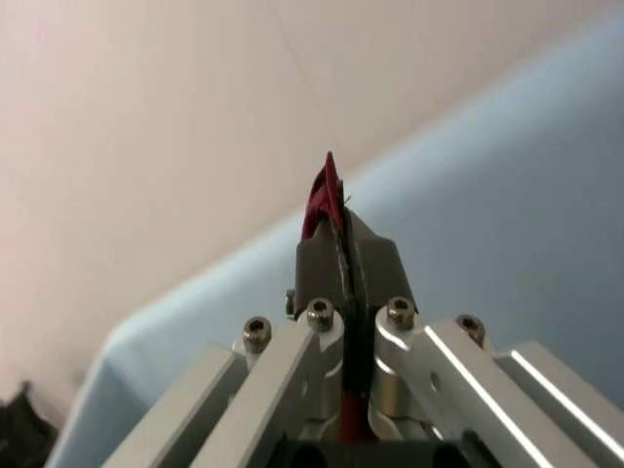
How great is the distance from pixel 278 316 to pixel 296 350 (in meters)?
0.644

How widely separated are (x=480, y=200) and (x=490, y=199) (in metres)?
0.013

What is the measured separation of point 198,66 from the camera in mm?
681

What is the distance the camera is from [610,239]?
0.362 meters

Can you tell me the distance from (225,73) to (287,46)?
0.156m

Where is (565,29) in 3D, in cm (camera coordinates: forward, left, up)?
(41.3, -34.1, 20.5)

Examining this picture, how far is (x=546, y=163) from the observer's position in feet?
1.206

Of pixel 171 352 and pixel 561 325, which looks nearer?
pixel 561 325

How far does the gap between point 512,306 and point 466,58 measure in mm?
283

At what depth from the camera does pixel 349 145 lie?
0.619m

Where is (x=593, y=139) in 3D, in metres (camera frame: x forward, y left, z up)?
(0.339, -0.311, 0.078)

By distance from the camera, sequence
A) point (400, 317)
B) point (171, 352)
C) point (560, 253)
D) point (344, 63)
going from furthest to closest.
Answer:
1. point (171, 352)
2. point (344, 63)
3. point (560, 253)
4. point (400, 317)

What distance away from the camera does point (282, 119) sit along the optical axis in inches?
25.80

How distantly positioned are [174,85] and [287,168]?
30.1 centimetres

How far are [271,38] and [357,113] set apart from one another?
0.632 feet

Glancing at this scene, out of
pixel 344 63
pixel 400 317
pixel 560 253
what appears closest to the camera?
pixel 400 317

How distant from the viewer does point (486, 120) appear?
0.416 m

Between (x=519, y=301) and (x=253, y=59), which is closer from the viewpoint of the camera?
(x=519, y=301)

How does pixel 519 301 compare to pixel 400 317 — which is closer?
pixel 400 317

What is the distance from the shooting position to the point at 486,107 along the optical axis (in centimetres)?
42.8

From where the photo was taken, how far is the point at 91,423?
1.123 m

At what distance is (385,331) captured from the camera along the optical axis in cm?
9.0

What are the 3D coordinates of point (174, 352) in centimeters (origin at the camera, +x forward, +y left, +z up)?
(103.5, 44.6, -29.1)
